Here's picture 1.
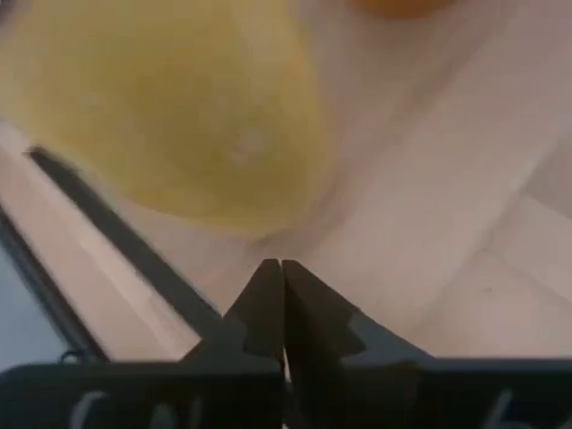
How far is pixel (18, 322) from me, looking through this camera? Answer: I'd estimate 398 millimetres.
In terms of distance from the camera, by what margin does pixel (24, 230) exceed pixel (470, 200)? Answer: By about 262 millimetres.
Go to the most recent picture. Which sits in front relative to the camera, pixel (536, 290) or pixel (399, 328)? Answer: Pixel (399, 328), it seems.
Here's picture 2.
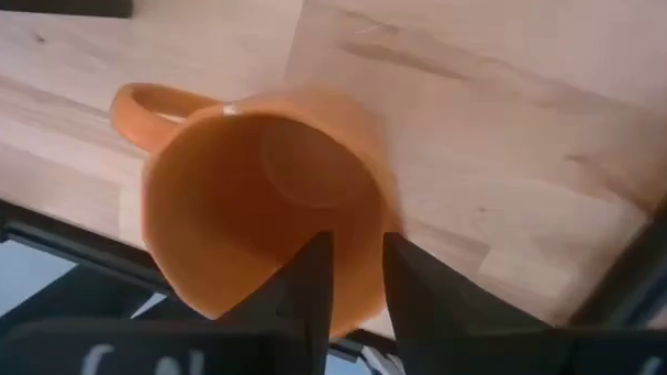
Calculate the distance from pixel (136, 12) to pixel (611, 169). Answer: I get 263 millimetres.
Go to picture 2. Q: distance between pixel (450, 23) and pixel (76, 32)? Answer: About 199 millimetres.
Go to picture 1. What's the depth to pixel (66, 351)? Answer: 369 millimetres or so.
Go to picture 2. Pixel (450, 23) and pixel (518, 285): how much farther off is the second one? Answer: 51 millimetres farther.
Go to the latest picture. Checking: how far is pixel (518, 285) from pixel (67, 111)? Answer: It comes to 295 millimetres.
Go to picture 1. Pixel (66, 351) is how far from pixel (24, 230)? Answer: Approximately 158 millimetres.
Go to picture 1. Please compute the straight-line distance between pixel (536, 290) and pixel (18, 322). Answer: Roughly 482 millimetres in a straight line.
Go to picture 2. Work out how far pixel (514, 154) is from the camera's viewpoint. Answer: Pixel (514, 154) sits about 190 millimetres away.
